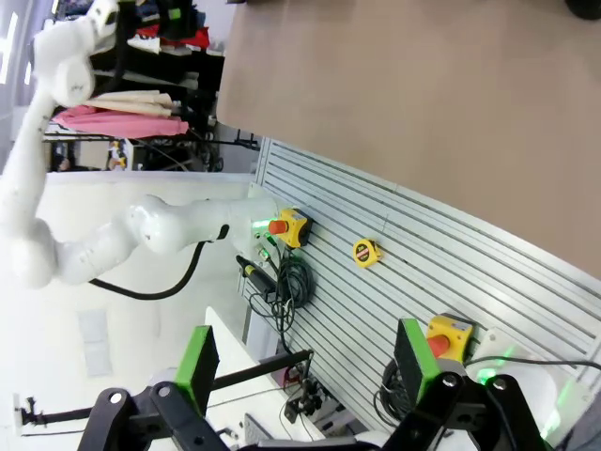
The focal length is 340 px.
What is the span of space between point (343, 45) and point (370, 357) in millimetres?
671

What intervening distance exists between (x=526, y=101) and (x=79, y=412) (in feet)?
2.501

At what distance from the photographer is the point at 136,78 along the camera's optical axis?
148.7cm

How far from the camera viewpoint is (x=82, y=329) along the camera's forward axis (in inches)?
69.93

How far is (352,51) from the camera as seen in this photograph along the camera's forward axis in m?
0.549

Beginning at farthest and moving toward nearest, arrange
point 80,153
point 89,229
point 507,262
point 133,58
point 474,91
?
point 80,153, point 89,229, point 133,58, point 507,262, point 474,91

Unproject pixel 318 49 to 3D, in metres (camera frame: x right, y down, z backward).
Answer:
(0.038, -0.365, -0.615)

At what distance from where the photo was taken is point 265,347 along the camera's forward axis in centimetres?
159.7

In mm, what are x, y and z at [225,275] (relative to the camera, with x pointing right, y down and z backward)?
(-515, 305, -2320)

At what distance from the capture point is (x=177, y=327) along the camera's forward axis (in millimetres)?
2215

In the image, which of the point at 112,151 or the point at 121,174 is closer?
the point at 121,174

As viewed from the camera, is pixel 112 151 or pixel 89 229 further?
pixel 112 151

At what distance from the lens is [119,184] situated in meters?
1.686

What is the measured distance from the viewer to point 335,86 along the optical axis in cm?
59.1

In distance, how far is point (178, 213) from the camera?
31.16 inches

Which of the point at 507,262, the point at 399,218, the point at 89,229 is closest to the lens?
the point at 507,262

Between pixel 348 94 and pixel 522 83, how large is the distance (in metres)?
0.310

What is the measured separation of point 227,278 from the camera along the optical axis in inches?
92.26

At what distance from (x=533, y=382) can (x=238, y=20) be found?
44.24 inches

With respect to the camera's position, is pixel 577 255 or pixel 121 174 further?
pixel 121 174

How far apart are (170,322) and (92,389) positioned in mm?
819

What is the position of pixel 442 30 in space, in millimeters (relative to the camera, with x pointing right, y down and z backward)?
(210, -295, -408)

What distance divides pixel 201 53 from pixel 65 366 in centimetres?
216.5
